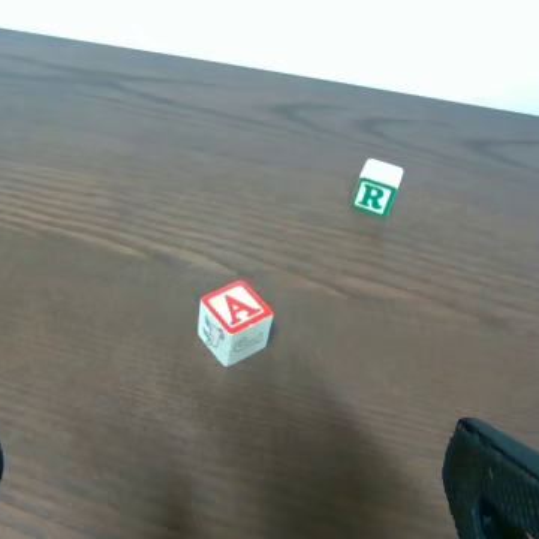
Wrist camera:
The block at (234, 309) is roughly 4.1 cm across.
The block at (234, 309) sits 26.3 cm from the camera.
